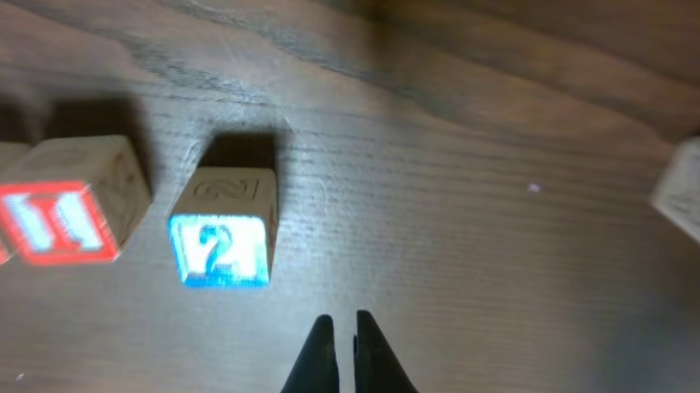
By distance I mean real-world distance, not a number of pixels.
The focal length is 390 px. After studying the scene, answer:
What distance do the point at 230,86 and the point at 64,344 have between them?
16.6 centimetres

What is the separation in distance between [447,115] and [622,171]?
75 mm

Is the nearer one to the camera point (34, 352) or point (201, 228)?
point (201, 228)

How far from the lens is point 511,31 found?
0.392 feet

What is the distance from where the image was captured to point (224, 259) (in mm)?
121

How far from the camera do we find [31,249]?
11.6 cm

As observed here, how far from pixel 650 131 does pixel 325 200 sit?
0.390 feet

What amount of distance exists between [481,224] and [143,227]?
0.446ft

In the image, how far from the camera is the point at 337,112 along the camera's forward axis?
0.426 ft

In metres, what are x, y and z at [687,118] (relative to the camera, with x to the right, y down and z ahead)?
(0.117, -0.027, 0.139)

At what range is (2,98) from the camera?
119 millimetres

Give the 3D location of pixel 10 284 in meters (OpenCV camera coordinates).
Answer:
(-0.150, 0.039, 0.163)

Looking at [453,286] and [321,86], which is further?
[453,286]

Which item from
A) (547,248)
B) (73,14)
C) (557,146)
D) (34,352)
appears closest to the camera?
(73,14)

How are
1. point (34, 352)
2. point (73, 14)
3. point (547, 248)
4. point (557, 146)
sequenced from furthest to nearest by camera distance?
point (34, 352) → point (547, 248) → point (557, 146) → point (73, 14)

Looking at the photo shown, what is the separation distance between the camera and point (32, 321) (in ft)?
0.581

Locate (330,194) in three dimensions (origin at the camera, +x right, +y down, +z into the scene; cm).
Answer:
(-0.8, -0.1, 14.8)

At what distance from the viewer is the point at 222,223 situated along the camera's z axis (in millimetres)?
114

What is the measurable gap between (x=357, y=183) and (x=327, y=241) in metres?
0.030

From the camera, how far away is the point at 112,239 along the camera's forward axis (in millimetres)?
116

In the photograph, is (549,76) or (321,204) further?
(321,204)

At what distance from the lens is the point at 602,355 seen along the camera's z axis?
21.7 centimetres

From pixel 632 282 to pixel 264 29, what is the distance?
0.639ft
